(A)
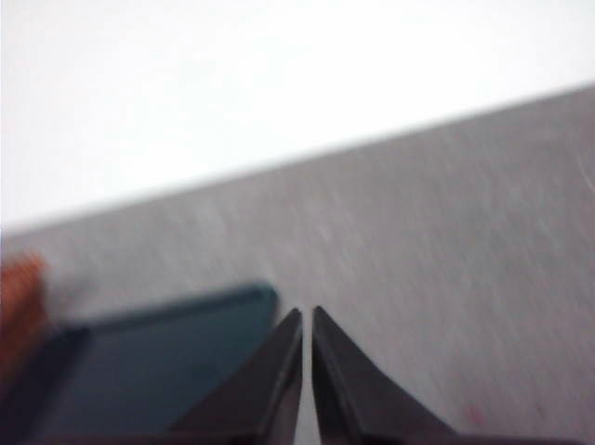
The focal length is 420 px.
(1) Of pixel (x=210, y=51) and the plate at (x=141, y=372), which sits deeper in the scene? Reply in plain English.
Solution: Farther: pixel (x=210, y=51)
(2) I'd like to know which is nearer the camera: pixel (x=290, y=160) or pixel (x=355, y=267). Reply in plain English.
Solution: Pixel (x=355, y=267) is closer to the camera.
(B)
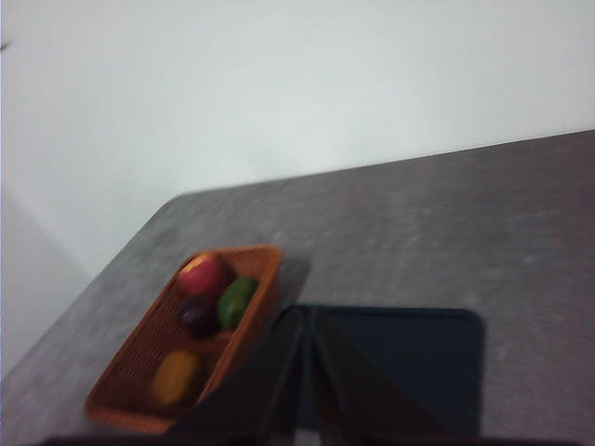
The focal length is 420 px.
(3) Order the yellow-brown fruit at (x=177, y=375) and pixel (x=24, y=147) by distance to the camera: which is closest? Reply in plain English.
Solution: The yellow-brown fruit at (x=177, y=375) is closest.
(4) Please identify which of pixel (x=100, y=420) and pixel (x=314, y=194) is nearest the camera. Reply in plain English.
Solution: pixel (x=100, y=420)
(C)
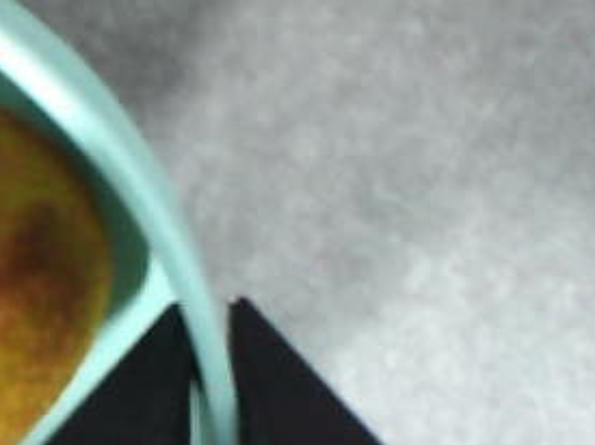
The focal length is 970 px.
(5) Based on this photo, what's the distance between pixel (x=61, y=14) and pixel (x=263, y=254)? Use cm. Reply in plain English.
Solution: ~4.8 centimeters
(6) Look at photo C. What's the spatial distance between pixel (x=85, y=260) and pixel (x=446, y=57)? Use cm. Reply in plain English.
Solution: I get 5.8 centimeters.
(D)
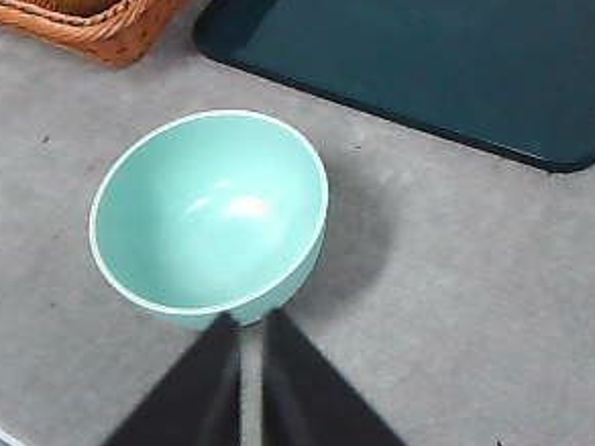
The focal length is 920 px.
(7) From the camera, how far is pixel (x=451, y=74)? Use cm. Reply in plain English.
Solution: Estimated at 53.7 centimeters.
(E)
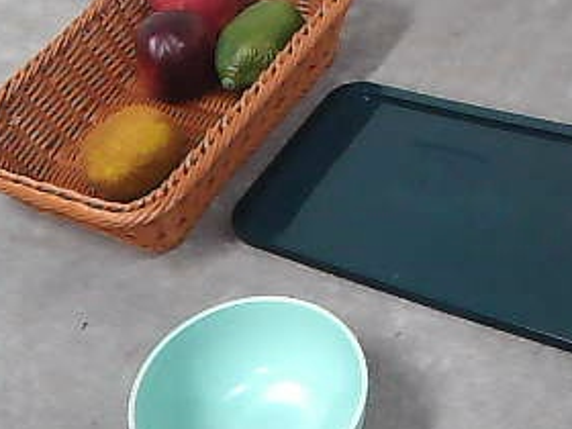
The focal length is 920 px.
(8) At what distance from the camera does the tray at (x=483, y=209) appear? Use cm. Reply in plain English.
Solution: Roughly 57.0 centimeters.
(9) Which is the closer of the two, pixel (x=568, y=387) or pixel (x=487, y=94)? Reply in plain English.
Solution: Pixel (x=568, y=387), it seems.
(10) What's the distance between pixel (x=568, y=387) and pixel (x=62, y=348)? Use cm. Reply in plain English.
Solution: Roughly 29.9 centimeters in a straight line.
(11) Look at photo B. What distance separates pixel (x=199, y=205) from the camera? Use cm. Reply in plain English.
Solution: It's roughly 100.4 centimeters from the lens.
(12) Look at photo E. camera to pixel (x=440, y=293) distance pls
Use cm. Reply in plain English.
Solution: Roughly 53.0 centimeters from the viewpoint.
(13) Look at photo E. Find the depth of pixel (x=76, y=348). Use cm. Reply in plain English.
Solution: Depth: 56.1 centimeters.
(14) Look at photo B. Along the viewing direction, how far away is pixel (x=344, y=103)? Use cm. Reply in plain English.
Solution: 77.7 centimeters.
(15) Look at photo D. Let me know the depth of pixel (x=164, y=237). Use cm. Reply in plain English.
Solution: It's 49.3 centimeters away.
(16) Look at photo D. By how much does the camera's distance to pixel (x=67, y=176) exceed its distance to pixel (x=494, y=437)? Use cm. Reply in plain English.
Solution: 12.5 centimeters, approximately.
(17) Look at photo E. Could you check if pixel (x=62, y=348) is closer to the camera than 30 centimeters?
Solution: no
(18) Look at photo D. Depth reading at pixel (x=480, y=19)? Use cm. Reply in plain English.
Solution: That's 55.8 centimeters.
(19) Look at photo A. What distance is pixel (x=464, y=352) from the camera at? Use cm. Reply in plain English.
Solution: Roughly 29.3 centimeters from the viewpoint.
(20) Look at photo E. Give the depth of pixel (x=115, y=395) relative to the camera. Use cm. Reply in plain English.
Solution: 52.9 centimeters or so.
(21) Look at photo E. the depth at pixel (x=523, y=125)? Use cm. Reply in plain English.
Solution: I'd estimate 61.2 centimeters.
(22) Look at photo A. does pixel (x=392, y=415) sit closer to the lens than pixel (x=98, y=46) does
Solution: yes
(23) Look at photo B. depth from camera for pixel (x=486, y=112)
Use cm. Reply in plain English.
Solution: The camera is 70.1 centimeters from pixel (x=486, y=112).
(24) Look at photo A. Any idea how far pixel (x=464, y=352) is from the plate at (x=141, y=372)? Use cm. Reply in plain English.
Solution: ~26.4 centimeters
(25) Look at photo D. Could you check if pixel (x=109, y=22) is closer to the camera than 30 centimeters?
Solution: no
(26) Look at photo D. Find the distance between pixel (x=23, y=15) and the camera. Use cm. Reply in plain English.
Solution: Maybe 54.6 centimeters.
